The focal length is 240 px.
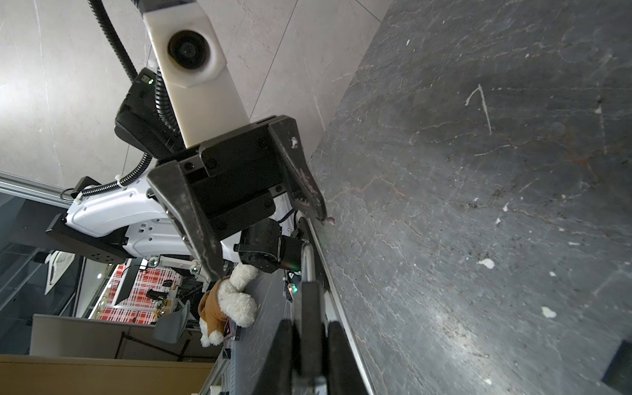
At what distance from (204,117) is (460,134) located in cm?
28.2

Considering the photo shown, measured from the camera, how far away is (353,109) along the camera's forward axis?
538 millimetres

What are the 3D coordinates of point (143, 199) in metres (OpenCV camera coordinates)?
(-0.232, 0.002, 0.320)

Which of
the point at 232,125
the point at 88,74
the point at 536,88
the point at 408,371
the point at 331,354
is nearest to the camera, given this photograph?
the point at 331,354

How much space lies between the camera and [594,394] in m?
0.162

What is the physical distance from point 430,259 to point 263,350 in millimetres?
454

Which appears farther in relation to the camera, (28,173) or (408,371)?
(28,173)

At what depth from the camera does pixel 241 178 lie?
18.1cm

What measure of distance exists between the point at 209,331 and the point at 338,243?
51.6 centimetres

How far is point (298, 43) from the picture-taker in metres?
0.599

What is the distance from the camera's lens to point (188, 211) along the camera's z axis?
131 millimetres

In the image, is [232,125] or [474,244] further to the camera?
[474,244]

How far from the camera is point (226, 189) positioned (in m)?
0.180

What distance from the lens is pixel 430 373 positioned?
248mm

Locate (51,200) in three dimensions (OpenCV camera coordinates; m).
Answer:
(-0.674, 0.007, 0.600)

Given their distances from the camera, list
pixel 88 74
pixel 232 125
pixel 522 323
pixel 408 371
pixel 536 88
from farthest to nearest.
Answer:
pixel 88 74 → pixel 408 371 → pixel 536 88 → pixel 522 323 → pixel 232 125

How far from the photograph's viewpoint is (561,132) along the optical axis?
0.699 feet

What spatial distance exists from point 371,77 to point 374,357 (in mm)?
473

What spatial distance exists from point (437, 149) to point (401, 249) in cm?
13.0

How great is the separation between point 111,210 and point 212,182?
0.263m

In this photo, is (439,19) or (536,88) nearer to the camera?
(536,88)

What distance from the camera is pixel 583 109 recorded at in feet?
0.673

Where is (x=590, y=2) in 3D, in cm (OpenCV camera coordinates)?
(24.5, -16.3, 22.2)
